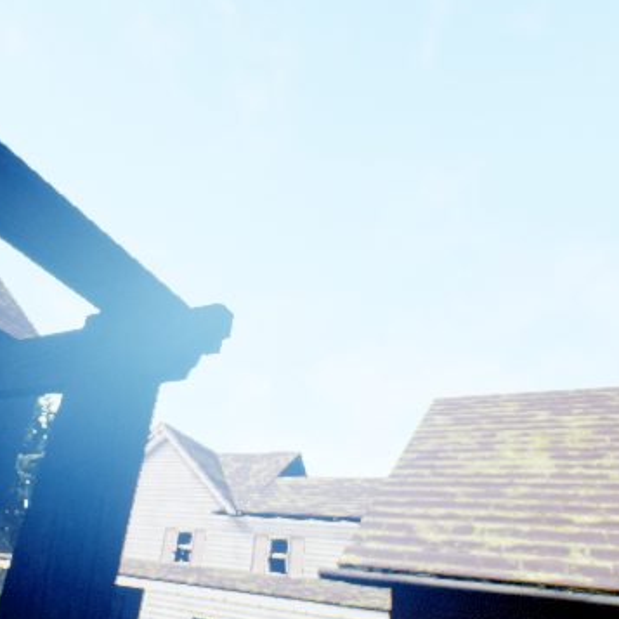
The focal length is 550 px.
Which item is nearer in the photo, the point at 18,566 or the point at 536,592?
the point at 18,566

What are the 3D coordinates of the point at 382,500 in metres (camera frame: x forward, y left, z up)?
(8.80, -1.06, -2.96)

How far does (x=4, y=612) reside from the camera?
1010mm

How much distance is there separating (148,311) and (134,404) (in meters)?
0.28

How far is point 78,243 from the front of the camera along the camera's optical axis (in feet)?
4.07

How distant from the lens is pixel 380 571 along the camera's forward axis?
7059mm

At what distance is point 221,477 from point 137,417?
28502 millimetres

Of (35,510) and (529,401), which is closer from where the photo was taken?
(35,510)

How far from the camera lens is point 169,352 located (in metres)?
1.26

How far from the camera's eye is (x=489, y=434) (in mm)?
10866

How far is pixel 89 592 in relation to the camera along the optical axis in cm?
106

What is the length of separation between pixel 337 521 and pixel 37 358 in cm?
2329

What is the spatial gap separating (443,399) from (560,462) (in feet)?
14.1

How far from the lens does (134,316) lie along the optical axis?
1309 millimetres

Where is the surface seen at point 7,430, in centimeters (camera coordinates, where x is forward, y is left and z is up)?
(1104, 651, -264)

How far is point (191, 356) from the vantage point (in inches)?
50.1

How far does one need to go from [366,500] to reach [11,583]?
2434 centimetres

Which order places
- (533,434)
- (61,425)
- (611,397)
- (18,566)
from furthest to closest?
(611,397) → (533,434) → (61,425) → (18,566)

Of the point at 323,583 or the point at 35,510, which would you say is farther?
the point at 323,583

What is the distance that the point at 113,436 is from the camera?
46.7 inches

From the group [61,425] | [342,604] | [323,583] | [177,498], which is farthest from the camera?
[177,498]

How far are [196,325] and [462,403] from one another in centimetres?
1244

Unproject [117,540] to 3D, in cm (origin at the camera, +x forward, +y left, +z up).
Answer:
(115, 42, -50)
